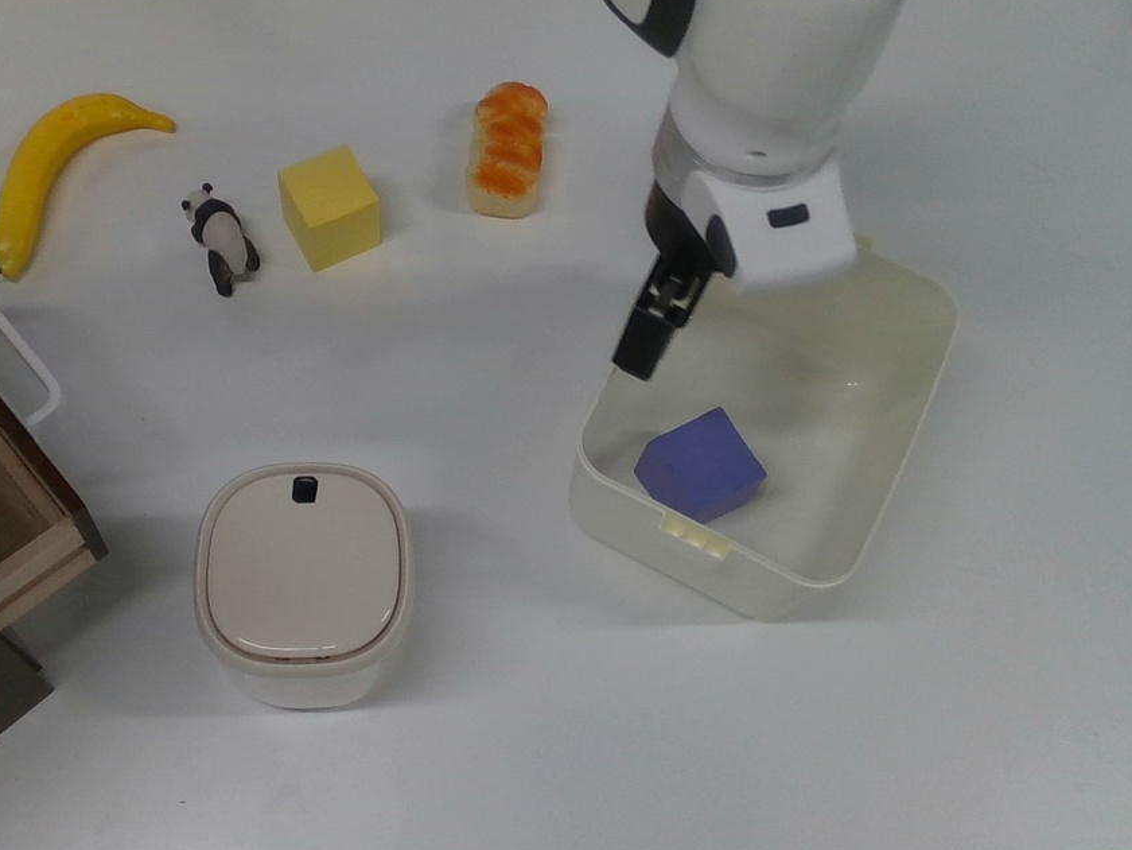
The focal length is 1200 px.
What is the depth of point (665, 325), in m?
0.70
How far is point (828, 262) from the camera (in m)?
0.61
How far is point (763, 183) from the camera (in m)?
0.61
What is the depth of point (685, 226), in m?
0.67
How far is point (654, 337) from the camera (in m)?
0.71
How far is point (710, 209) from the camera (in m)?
0.62
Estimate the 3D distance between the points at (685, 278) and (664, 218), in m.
0.04
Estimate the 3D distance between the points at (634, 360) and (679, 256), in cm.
7.7
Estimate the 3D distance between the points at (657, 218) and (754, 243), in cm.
9.1
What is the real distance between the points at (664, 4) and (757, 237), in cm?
12.3
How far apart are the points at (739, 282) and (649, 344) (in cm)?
11.3
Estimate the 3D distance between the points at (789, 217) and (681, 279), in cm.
10.5
